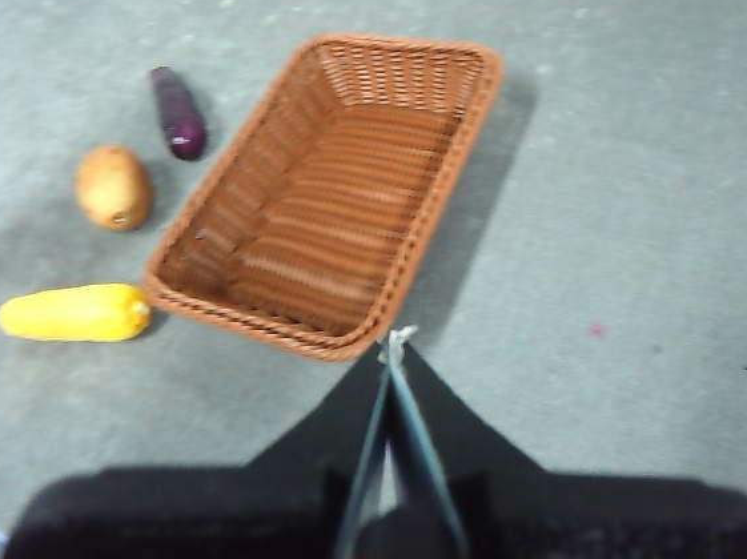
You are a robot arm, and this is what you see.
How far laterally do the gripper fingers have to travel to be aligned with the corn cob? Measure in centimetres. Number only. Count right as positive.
-23.4
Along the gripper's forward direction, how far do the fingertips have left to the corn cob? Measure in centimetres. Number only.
27.6
